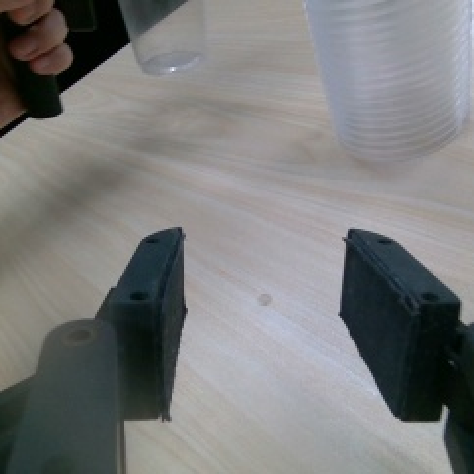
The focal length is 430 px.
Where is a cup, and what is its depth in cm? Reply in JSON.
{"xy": [392, 44], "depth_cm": 18.0}
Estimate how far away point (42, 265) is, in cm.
27.1
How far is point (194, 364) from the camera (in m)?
0.180
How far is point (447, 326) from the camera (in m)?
0.071
